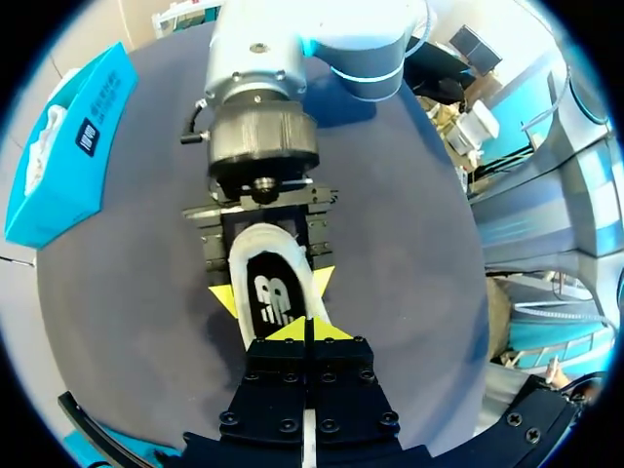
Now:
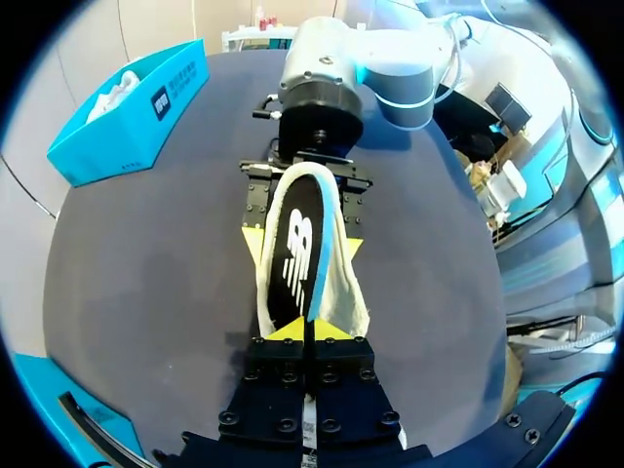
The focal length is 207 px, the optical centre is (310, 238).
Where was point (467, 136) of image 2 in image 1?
[434, 82]
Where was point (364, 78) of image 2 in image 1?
[314, 51]
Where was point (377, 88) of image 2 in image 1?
[333, 61]
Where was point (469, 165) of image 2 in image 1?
[436, 105]
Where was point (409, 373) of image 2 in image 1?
[396, 358]
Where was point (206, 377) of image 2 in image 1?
[224, 401]
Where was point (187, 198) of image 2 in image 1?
[145, 240]
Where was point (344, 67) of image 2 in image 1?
[286, 50]
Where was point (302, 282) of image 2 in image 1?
moved
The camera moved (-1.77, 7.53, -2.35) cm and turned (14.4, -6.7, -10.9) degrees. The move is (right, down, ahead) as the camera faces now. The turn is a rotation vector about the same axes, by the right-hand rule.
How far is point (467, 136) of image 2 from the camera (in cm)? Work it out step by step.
Same point in image 1: (434, 82)
Lens distortion: too large to triangulate
Depth by eye ≈ 66.5 cm
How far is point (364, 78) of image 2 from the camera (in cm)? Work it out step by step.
Same point in image 1: (314, 51)
Lens distortion: too large to triangulate
Depth by eye ≈ 22.6 cm
